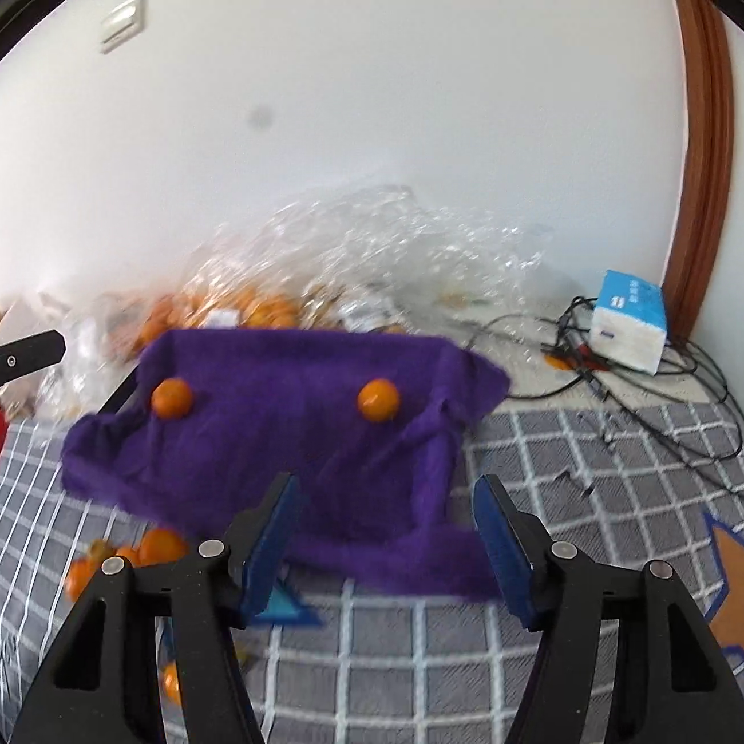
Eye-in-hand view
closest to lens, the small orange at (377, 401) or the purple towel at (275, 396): small orange
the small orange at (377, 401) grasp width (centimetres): 3.3
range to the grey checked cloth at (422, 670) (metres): 0.149
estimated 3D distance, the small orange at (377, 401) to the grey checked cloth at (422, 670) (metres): 0.193
